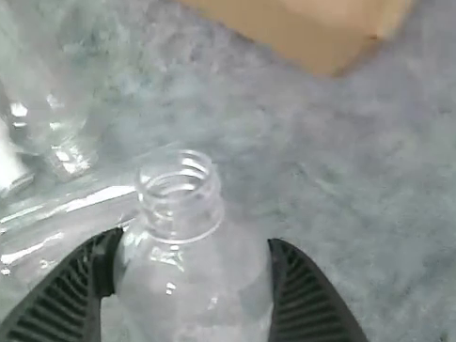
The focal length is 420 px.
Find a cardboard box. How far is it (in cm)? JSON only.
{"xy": [322, 8], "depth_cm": 20.8}
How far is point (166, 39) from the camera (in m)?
0.213
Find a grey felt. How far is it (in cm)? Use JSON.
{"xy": [357, 166], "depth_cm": 21.0}
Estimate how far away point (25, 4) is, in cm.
21.4
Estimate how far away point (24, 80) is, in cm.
21.3
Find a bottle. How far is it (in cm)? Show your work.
Location: (193, 267)
Edges: (115, 277), (270, 277)
Size in the image = 270 - 115 = 155 px
Actual size ≈ 4.4 cm
Depth = focal length × actual size / size in the image = 420 × 4.4 / 155 = 11.9 cm
